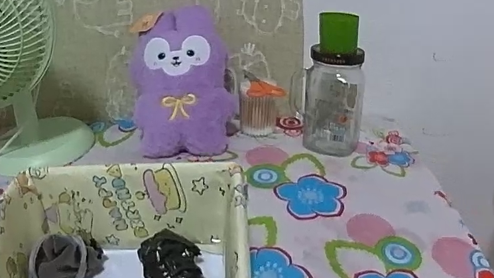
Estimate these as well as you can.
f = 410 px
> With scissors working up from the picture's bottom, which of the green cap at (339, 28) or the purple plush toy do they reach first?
The purple plush toy.
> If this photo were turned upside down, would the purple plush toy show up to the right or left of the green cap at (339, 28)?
Right.
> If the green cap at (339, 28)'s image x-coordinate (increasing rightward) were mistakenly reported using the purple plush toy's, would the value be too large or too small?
Too small.
